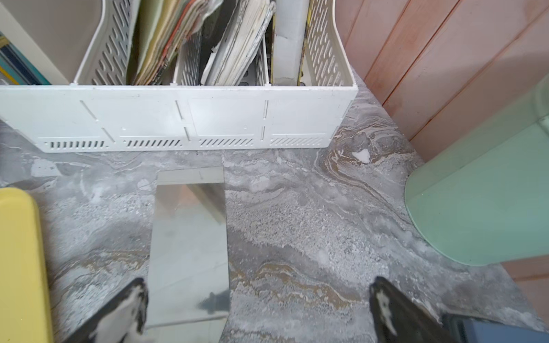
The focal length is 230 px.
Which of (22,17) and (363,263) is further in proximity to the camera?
(363,263)

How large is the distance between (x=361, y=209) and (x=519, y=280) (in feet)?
0.524

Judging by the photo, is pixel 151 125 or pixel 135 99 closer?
pixel 135 99

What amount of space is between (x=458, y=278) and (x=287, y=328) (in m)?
0.178

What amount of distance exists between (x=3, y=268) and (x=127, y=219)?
100 mm

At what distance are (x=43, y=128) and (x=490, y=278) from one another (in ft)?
1.554

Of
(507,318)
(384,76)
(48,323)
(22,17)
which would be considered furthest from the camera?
(384,76)

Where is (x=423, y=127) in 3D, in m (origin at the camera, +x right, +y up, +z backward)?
(0.207, 0.058, -0.332)

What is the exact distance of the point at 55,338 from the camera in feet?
0.582

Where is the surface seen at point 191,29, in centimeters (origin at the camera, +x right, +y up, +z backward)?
(-5.4, 8.7, -14.3)

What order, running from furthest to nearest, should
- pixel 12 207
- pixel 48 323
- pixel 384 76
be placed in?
1. pixel 384 76
2. pixel 12 207
3. pixel 48 323

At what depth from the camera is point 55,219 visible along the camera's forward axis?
219 mm

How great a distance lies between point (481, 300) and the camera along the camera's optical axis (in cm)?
24.0

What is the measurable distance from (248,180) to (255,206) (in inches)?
1.18

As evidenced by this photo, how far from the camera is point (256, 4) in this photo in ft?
0.564

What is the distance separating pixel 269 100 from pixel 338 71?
8.4 cm

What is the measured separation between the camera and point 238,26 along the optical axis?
7.22 inches

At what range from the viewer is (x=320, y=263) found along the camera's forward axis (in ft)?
0.772

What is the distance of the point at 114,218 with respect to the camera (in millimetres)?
227

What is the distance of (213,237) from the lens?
232 millimetres

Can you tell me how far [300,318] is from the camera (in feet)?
0.694

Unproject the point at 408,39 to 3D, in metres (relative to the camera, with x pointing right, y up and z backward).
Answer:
(0.180, 0.166, -0.314)
